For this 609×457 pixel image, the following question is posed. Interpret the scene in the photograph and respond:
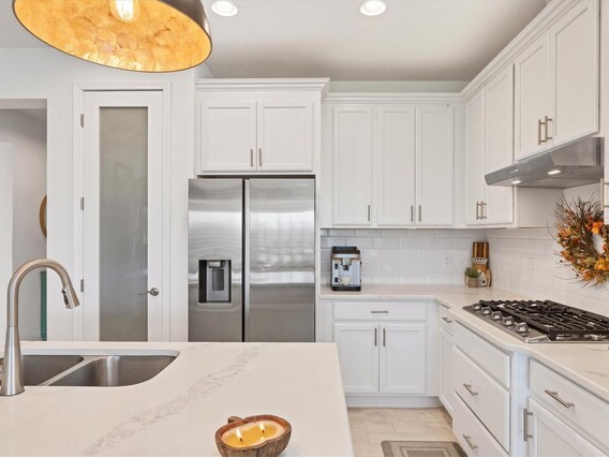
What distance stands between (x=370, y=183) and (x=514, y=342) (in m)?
1.80

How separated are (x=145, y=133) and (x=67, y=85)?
0.67 metres

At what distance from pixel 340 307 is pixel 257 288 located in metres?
0.68

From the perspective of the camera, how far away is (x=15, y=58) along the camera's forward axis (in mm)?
2945

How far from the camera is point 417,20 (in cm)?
250

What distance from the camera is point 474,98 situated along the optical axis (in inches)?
116

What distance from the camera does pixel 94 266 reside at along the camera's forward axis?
2897 mm

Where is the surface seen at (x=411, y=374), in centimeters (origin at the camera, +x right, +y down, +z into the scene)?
(81, 111, 296)

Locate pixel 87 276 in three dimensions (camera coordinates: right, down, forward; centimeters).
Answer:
(-158, 35, 290)

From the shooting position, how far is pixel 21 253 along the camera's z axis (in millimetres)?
4512

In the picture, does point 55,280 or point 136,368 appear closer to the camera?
point 136,368

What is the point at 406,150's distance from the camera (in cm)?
321

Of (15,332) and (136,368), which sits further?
(136,368)

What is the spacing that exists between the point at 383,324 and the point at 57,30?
8.47 ft

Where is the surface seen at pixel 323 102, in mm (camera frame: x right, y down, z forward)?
(156, -1040, 3223)

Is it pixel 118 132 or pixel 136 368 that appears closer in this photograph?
pixel 136 368

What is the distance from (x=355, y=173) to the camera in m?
3.23

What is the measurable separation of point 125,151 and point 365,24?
192cm

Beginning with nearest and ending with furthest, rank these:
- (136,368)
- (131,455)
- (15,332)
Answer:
(131,455) < (15,332) < (136,368)

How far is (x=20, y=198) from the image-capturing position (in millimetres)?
4544

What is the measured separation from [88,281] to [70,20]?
2175mm

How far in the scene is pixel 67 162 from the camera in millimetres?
2924

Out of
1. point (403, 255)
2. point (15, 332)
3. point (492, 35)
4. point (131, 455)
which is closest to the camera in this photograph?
point (131, 455)
